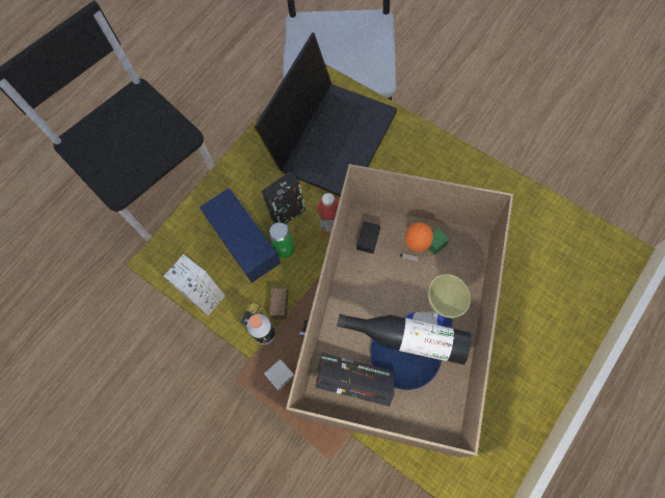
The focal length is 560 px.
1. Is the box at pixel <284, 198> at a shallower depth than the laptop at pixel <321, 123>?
Yes
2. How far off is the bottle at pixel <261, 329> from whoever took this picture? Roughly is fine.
1.4 m from the camera.
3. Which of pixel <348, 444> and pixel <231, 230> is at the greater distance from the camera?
Pixel <348, 444>.
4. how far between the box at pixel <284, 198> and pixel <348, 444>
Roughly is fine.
Best guess: 1.1 m.
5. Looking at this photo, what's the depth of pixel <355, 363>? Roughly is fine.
Depth: 1.3 m.
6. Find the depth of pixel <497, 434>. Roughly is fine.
1.4 m from the camera.
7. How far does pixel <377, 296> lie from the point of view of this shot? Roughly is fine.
1.5 m, roughly.
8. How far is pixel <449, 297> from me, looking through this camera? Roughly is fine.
1.3 m, roughly.
